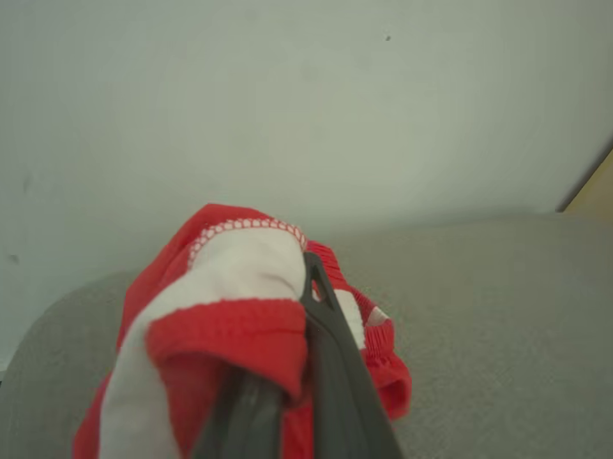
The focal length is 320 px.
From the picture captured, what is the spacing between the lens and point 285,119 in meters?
0.350

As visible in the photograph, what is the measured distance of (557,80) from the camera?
0.473m

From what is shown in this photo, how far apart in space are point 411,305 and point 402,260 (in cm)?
7.0

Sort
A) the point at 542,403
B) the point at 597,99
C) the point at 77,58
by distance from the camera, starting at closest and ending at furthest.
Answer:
the point at 542,403 < the point at 77,58 < the point at 597,99

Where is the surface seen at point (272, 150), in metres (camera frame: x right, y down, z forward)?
(-0.039, -0.091, 0.365)

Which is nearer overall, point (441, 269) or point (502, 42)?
point (441, 269)

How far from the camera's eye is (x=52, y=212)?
30.5 cm

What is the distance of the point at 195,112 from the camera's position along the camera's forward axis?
309 mm

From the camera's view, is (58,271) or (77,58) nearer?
(77,58)

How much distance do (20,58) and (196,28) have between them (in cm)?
13.7

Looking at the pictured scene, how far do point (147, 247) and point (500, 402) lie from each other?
381 mm

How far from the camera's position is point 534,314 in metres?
0.280

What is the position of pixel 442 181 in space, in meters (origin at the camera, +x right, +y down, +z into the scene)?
(0.224, -0.079, 0.510)

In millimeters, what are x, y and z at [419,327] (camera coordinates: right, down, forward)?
(91, 78, 238)

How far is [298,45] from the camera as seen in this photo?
0.311 m

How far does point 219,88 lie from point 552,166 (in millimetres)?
663

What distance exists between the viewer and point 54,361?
183mm

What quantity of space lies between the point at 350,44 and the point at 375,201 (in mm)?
222

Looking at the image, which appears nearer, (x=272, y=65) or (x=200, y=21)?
(x=200, y=21)

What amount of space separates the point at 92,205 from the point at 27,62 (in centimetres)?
13.2

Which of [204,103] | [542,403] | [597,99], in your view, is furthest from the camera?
[597,99]

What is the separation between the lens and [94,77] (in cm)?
26.2

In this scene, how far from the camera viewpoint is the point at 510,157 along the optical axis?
1.784ft
